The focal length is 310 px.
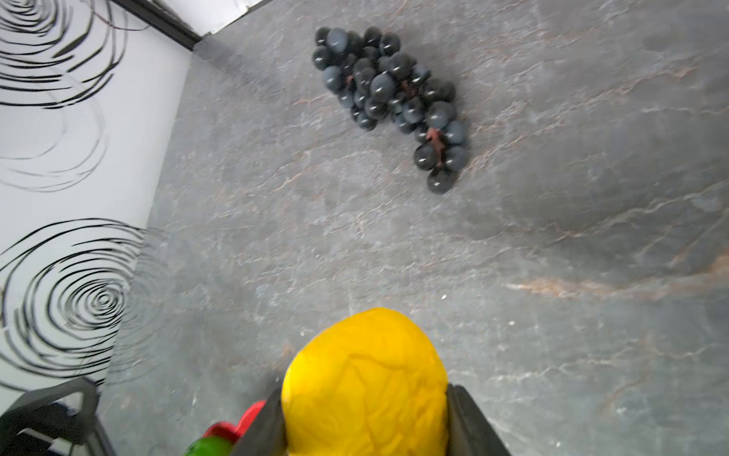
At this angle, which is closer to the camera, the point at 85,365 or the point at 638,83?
the point at 638,83

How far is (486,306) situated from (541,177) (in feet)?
0.28

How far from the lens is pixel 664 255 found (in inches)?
6.20

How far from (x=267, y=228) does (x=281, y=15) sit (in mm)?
303

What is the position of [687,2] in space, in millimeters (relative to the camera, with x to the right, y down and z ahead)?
(182, -119, 171)

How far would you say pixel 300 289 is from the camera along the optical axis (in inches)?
12.42

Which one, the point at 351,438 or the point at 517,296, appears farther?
the point at 517,296

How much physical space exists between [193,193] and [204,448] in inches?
14.63

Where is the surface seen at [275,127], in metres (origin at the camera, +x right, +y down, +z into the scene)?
(-0.117, -0.122, 0.402)

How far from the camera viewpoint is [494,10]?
24.2cm

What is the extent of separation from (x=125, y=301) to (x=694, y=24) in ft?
2.89

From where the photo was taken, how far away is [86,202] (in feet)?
1.95

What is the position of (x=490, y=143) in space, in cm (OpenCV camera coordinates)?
(9.2, -5.8, 22.4)

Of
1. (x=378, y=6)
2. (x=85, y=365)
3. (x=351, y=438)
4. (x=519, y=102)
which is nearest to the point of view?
(x=351, y=438)

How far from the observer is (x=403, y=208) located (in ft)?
0.85

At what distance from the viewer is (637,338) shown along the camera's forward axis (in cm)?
15.8

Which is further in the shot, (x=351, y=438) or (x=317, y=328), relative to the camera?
(x=317, y=328)

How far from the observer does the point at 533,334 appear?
0.19 m

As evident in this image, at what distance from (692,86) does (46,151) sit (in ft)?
2.73

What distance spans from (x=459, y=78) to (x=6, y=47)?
2.362 ft

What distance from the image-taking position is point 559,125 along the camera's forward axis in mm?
198

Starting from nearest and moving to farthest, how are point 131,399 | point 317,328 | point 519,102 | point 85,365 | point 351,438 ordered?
point 351,438 → point 519,102 → point 317,328 → point 131,399 → point 85,365

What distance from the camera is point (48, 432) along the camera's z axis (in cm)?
27.9
